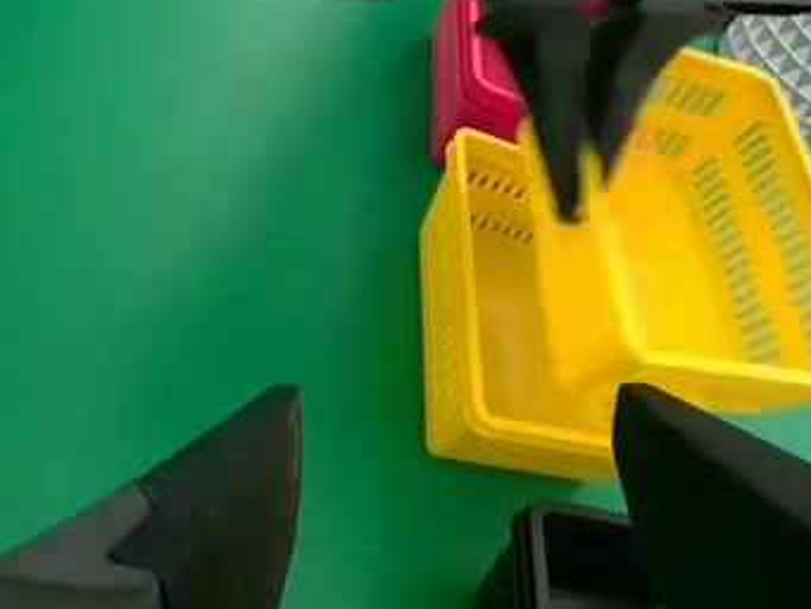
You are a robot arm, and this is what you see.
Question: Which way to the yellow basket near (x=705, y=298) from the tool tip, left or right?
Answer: right

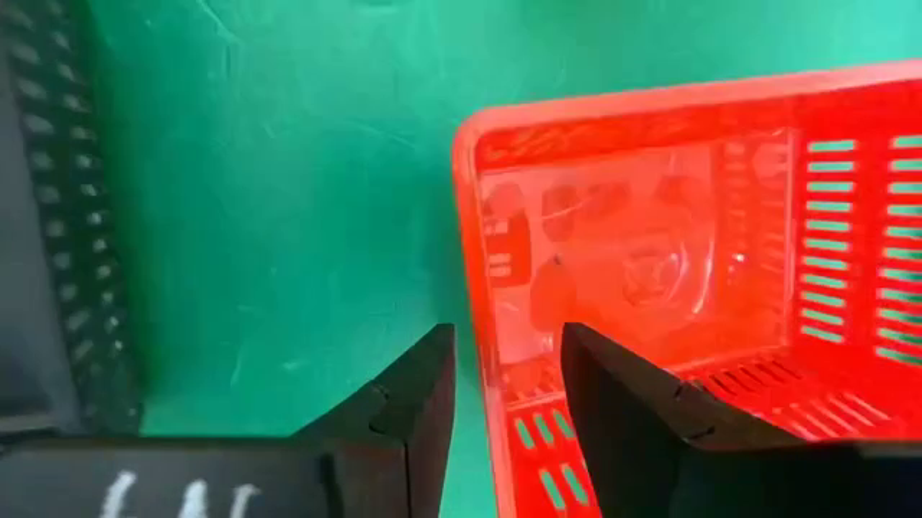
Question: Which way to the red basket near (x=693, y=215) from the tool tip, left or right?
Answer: right

